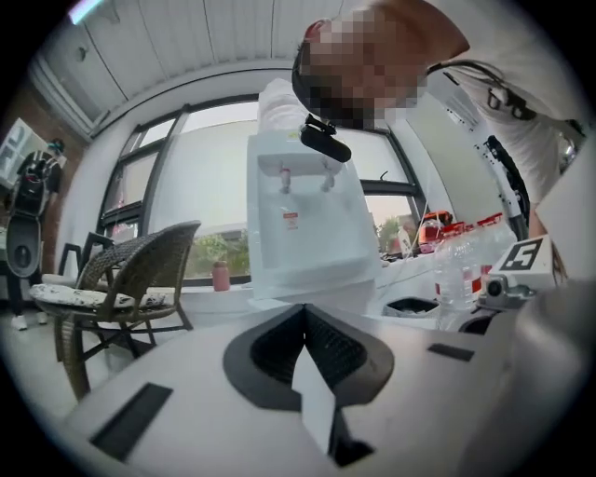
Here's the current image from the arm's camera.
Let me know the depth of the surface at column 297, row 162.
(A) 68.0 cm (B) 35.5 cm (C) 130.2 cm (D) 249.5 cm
B
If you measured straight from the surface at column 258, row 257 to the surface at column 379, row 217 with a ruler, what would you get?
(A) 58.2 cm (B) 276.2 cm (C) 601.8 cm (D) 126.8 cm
D
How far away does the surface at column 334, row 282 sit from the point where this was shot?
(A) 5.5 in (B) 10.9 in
B
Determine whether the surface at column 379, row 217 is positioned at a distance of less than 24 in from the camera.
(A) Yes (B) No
B
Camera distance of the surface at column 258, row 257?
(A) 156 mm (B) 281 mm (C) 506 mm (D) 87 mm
B
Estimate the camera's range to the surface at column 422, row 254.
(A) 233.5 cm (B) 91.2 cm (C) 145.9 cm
B
